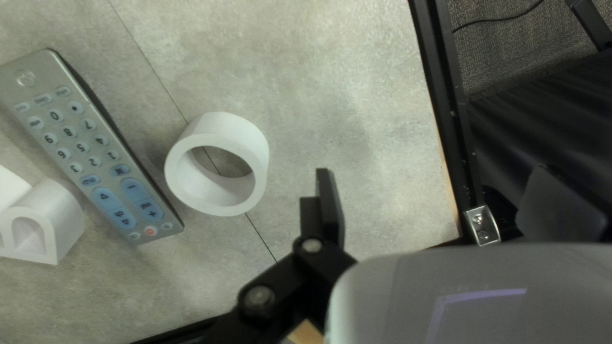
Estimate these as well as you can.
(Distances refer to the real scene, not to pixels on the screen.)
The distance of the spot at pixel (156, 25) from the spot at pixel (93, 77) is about 2.3 inches.
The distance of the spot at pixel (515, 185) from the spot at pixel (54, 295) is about 32.6 inches.
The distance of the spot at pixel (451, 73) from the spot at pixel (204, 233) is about 9.1 inches.
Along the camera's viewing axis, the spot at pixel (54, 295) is 13.0 inches out.
